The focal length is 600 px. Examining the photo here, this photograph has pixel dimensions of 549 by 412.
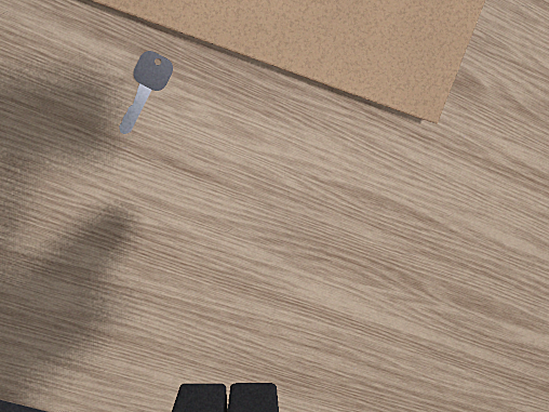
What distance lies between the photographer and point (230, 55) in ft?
1.169

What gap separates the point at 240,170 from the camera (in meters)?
0.376

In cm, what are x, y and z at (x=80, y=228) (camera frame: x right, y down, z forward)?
(-11.8, 1.4, 36.8)

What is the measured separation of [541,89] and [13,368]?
0.387 m

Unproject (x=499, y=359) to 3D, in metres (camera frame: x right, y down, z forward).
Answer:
(0.167, 0.114, 0.449)

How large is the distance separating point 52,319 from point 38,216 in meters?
0.067

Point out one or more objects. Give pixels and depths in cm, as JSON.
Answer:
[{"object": "key", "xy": [147, 82], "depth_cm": 34.9}]

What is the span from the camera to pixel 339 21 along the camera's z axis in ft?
1.111

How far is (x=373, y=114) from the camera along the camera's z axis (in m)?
0.382

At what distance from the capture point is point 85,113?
1.149ft

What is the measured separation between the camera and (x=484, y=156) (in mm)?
403

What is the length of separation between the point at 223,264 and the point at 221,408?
0.294 meters

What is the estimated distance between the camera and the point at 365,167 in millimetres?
390

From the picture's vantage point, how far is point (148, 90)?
1.150 feet
